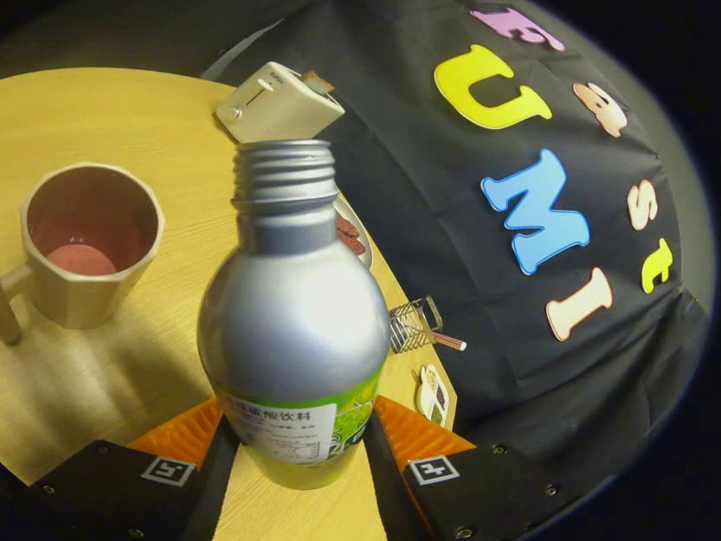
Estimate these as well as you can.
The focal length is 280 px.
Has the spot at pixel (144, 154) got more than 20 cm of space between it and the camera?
yes
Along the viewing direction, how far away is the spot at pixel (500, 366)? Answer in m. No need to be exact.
0.79
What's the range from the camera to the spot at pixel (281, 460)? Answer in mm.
91
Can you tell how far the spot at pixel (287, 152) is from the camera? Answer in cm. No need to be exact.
7
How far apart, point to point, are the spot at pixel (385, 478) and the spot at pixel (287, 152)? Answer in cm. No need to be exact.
12
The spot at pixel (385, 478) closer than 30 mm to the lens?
no
